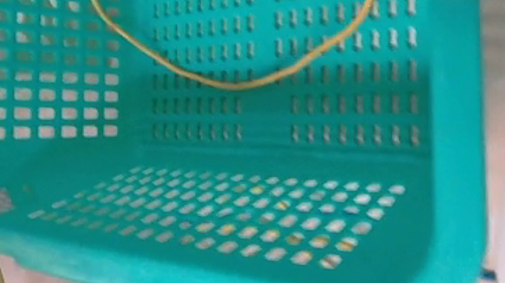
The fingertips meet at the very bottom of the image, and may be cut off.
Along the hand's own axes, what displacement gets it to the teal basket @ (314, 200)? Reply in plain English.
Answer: Move 2.4 centimeters to the right, 7.7 centimeters down and 11.8 centimeters forward.
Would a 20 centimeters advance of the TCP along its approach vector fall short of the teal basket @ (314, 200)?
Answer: no
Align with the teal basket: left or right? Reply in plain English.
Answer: Going by the photo, right.
